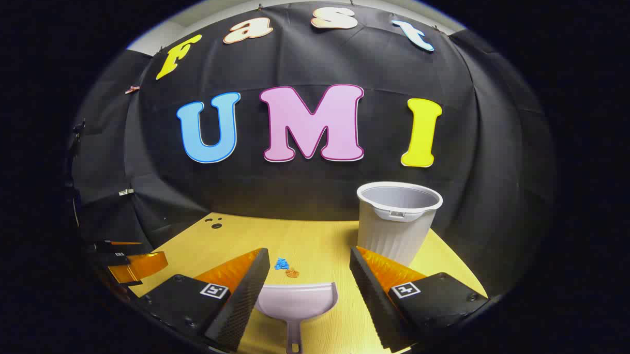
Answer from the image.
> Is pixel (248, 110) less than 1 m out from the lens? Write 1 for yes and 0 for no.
1
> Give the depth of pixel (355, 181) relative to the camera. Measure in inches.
approx. 23.8 in
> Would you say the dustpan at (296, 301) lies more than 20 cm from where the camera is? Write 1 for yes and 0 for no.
1
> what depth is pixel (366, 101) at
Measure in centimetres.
approx. 48.5 cm
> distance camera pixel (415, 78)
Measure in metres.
approx. 0.423 m
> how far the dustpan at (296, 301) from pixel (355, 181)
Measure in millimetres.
approx. 488 mm
